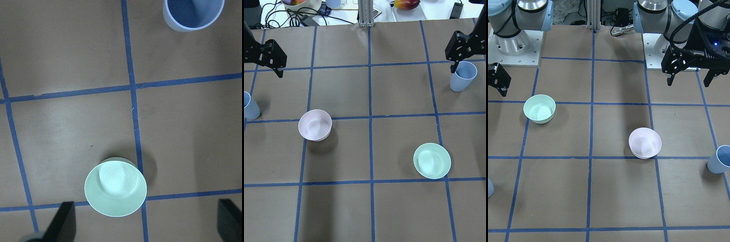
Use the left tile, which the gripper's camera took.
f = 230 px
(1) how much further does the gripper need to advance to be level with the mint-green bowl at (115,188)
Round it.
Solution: The mint-green bowl at (115,188): 0.32 m.
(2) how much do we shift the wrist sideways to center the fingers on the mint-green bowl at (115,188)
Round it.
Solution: 0.04 m left.
